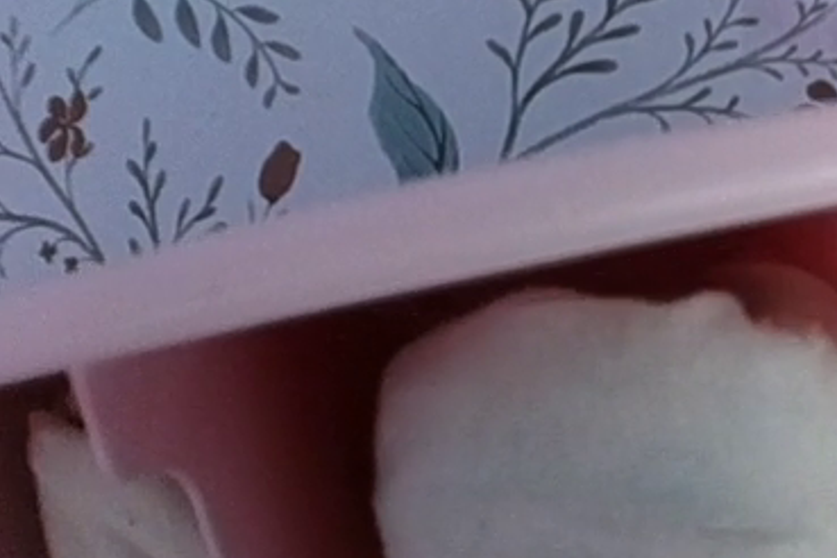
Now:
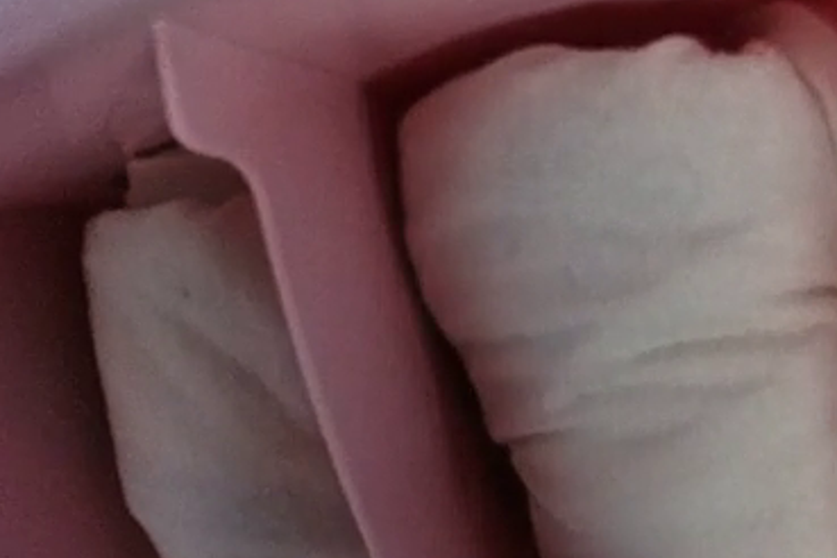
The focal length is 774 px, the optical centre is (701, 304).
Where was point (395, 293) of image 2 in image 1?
[339, 530]
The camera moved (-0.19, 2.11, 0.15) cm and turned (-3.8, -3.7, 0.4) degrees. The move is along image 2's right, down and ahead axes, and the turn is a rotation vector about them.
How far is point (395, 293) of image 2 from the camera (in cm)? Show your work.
In image 1: (339, 530)
Lens distortion: too large to triangulate
Estimated depth ~ 7.9 cm
